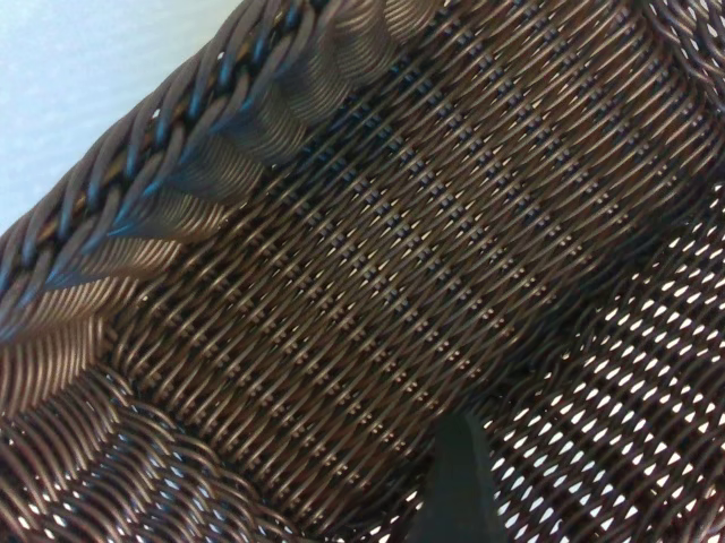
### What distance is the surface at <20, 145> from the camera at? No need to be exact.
About 23 cm.

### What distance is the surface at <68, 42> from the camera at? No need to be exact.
About 23 cm.

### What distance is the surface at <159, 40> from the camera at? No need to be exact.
About 23 cm.

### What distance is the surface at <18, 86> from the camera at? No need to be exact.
About 22 cm.

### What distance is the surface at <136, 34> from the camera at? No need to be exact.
About 23 cm.

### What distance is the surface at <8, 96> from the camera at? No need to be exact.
About 23 cm.

